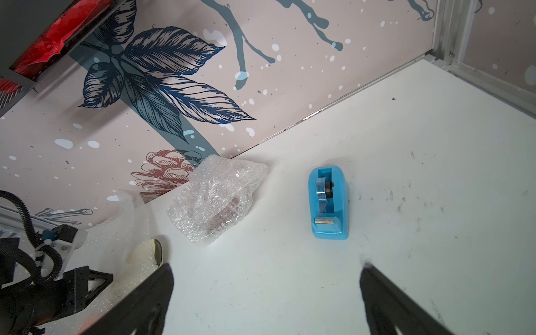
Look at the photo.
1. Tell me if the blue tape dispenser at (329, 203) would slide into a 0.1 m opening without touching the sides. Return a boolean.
True
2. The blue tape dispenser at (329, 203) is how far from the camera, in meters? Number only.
0.284
